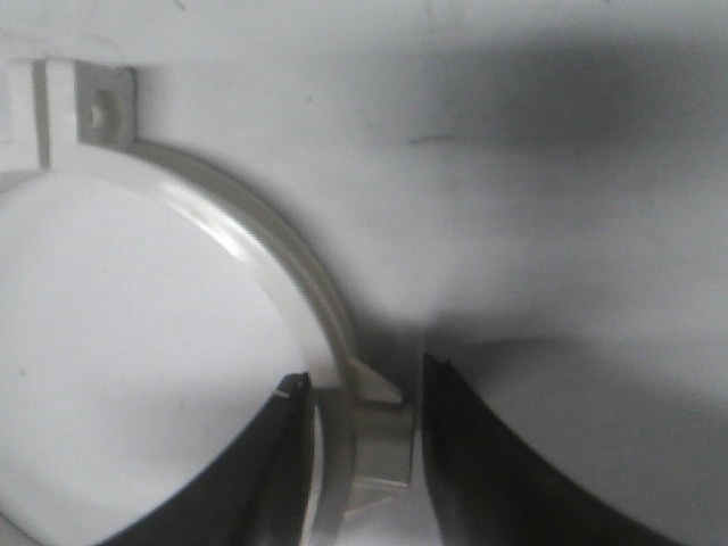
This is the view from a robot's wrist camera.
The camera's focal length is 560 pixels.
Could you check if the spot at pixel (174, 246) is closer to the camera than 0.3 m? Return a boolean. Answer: true
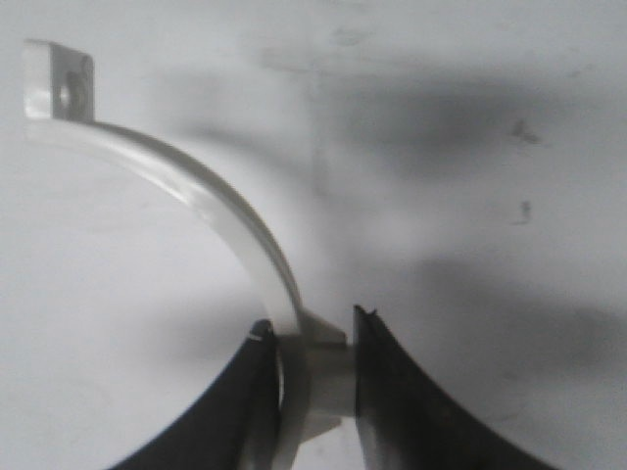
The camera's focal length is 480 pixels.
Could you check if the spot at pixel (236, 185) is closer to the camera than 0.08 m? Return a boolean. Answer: false
